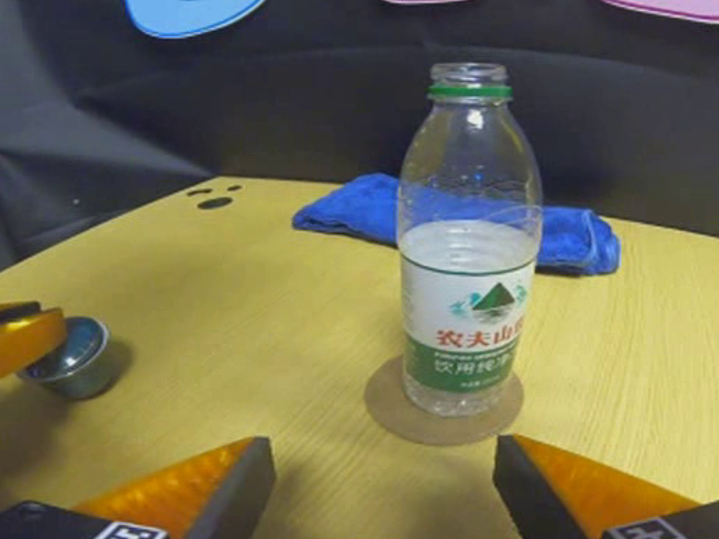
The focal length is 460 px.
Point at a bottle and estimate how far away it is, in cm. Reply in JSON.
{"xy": [468, 177], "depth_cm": 16.7}
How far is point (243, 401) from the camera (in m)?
0.28
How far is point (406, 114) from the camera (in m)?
0.51
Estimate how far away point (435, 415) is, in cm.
26.0
